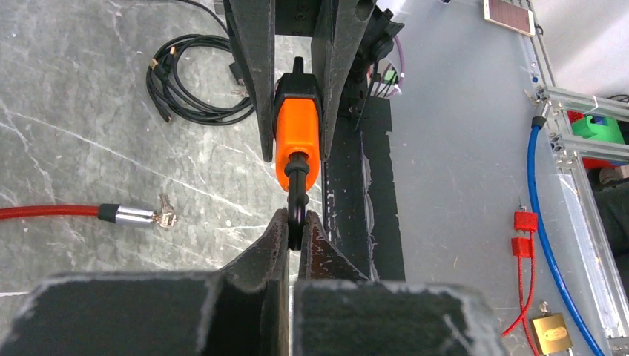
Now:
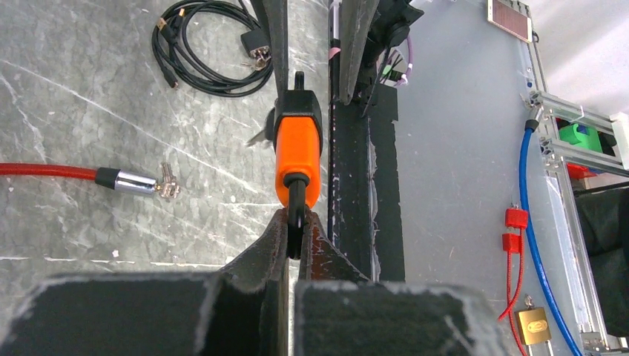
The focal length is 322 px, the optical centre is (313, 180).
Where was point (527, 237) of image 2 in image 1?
[539, 240]
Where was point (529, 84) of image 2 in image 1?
[535, 79]
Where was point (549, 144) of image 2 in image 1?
[559, 141]
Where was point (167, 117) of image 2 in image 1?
[163, 150]
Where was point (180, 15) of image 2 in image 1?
[171, 53]
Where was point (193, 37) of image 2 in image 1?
[185, 72]
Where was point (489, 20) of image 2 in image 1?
[486, 18]
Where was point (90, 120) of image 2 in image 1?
[93, 160]
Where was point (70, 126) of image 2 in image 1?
[75, 167]
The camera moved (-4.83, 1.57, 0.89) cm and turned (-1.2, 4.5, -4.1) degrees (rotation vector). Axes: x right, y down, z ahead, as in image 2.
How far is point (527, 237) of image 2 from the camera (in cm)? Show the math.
Match in image 1: (539, 240)
Lens distortion: small
With the camera's turn undone = (539, 240) rotated by (1.2, -4.5, 4.1) degrees = (498, 245)
Shift in x = 498 - 527 = -29 px
Pixels from centre = 498 - 313 = 185 px
Depth = (focal length * move right - pixels from centre * move ahead) / shift = (322 * (-4.83) - 185 * 0.89) / (-29) = (-1555.26 - 164.65) / (-29) = -1719.91 / (-29) = 59.3 cm
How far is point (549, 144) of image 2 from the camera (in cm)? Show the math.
Match in image 1: (559, 141)
Lens distortion: small
With the camera's turn undone = (559, 141) rotated by (1.2, -4.5, 4.1) degrees = (524, 152)
Shift in x = 524 - 549 = -25 px
Pixels from centre = 524 - 313 = 211 px
Depth = (focal length * move right - pixels from centre * move ahead) / shift = (322 * (-4.83) - 211 * 0.89) / (-25) = (-1555.26 - 187.79) / (-25) = -1743.05 / (-25) = 69.7 cm
